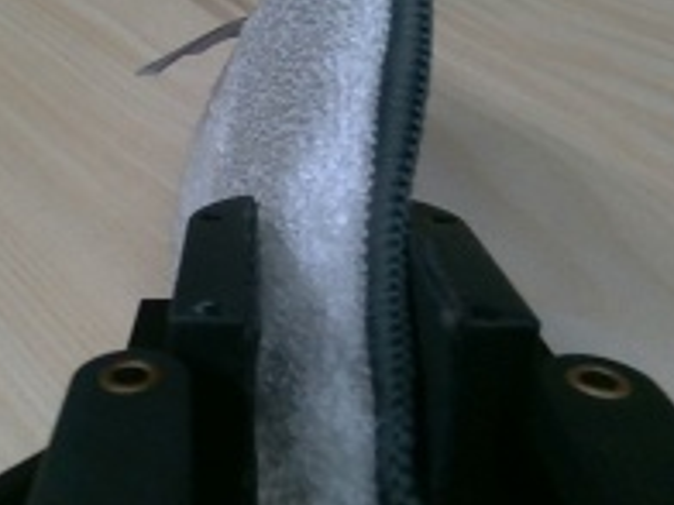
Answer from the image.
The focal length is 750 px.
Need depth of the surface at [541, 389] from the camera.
roughly 7.1 centimetres
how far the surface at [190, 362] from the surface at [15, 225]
roughly 13.9 centimetres
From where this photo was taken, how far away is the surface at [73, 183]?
roughly 19.6 centimetres
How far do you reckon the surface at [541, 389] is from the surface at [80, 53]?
roughly 19.1 centimetres
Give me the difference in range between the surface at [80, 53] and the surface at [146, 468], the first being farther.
roughly 16.1 centimetres
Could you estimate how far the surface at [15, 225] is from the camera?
roughly 19.1 centimetres
